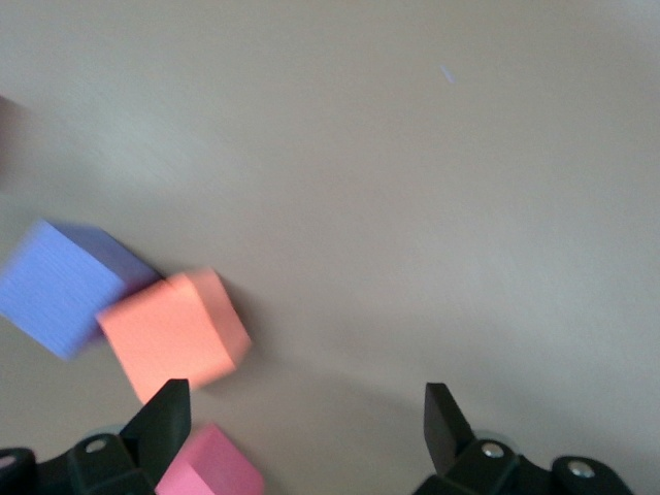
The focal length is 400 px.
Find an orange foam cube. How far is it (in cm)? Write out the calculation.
Position in the image: (179, 329)
Opposite edges: (121, 363), (232, 308)
Size in the image = √((232 − 121)² + (363 − 308)²) = 124 px
Physical size ≈ 7.6 cm
Distance from the camera = focal length × physical size ÷ size in the image = 400 × 7.6 ÷ 124 = 24.5 cm
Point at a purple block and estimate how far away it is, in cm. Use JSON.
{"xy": [67, 272], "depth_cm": 23.4}
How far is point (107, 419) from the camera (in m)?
0.30
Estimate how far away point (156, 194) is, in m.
0.29
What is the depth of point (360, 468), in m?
0.31
